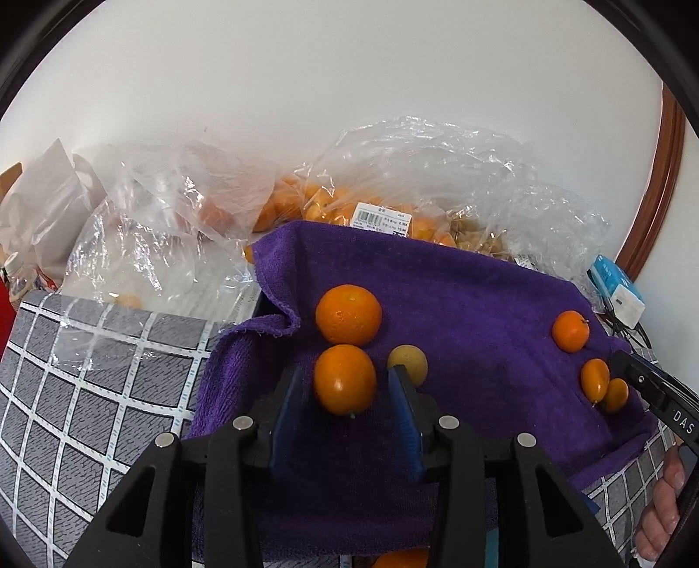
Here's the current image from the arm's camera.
The distance separating the orange fruit at [343, 373] and the purple towel at [481, 316] is roughly 15 centimetres.
The breadth of the orange fruit at [343, 373] is about 3 centimetres.
